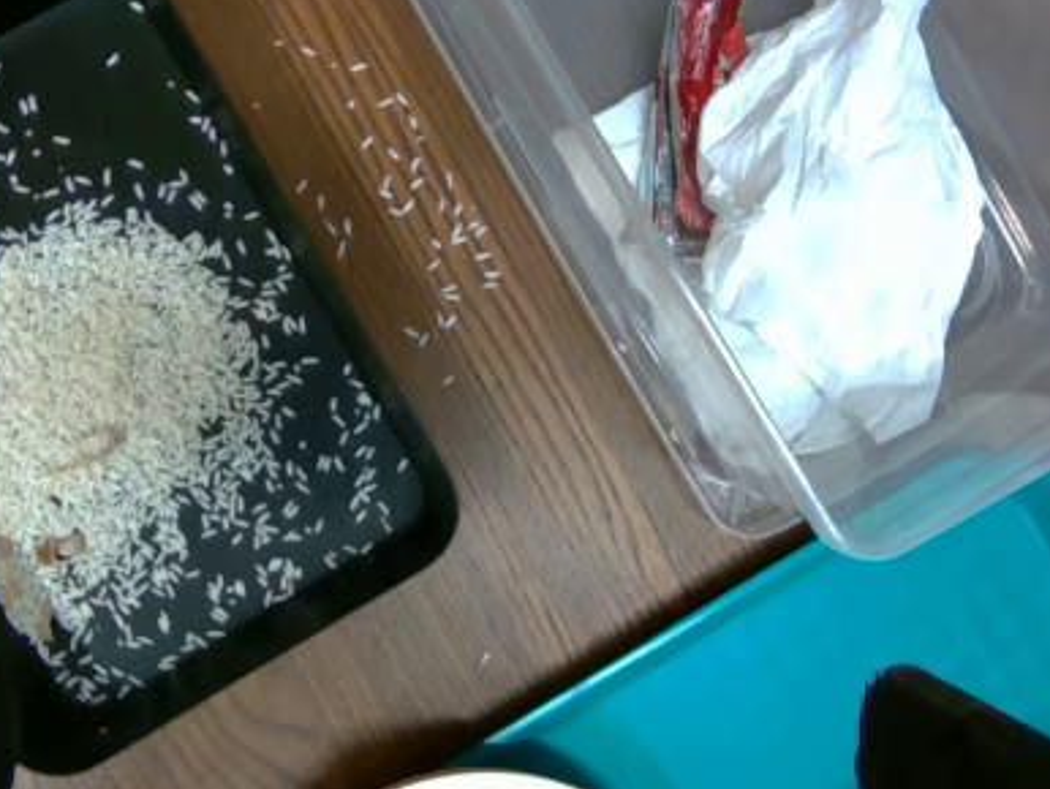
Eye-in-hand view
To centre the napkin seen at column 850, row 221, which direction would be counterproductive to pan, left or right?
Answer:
left
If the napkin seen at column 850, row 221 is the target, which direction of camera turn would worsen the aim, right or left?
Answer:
left
